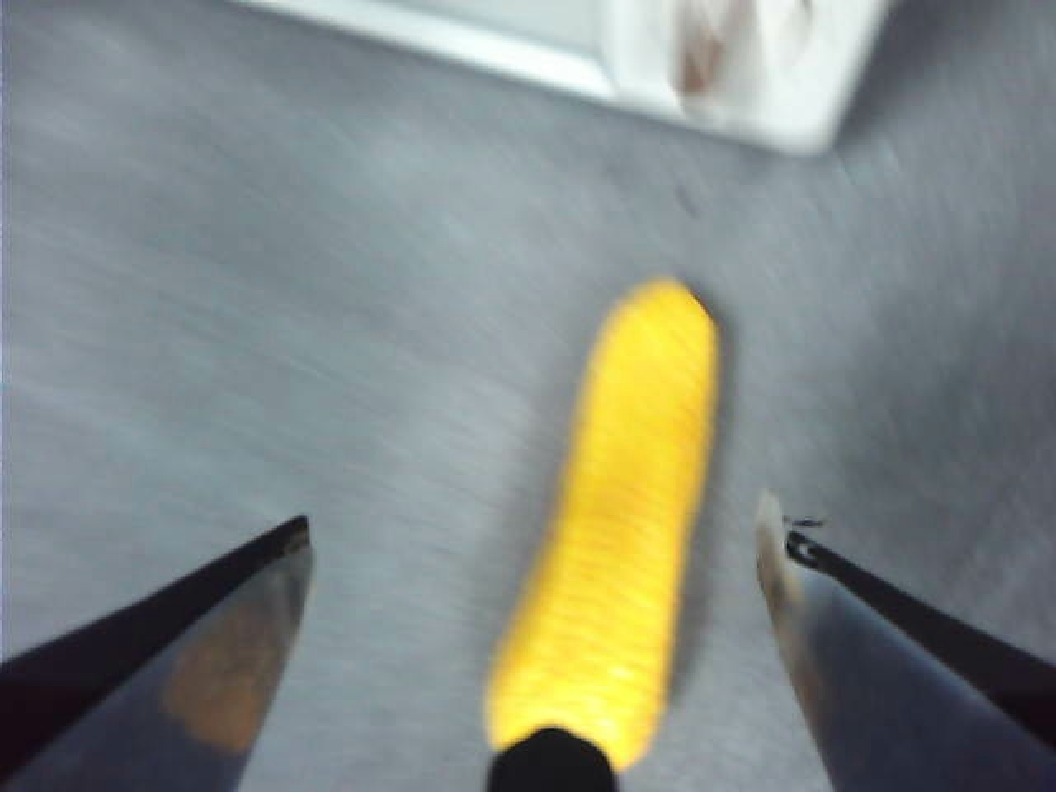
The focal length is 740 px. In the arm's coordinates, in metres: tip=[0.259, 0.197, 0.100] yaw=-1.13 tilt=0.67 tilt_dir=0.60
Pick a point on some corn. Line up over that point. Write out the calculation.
Corn: pixel (619, 510)
Going straight down, the gripper lands at: (569, 563)
Offset right in the image ≈ 0.013 m
Offset up in the image ≈ 0.014 m
Image right, in the arm's axes = (cos(yaw), sin(yaw)) = (cos(-1.13), sin(-1.13)) = (0.427, -0.904)
Image up, in the arm's axes = (-sin(yaw), cos(yaw)) = (0.904, 0.427)
Move = offset right × image right + offset up × image up = 0.013 × (0.427, -0.904) + 0.014 × (0.904, 0.427) = (0.018, -0.006) m
Target = tip + move = (0.259, 0.197) + (0.018, -0.006) = (0.277, 0.191) m
Length of the move = √(0.018² + (-0.006)²) = 0.019 m
Lined up before the move (within 0.02 m)? 0.019 < 0.02, so yes
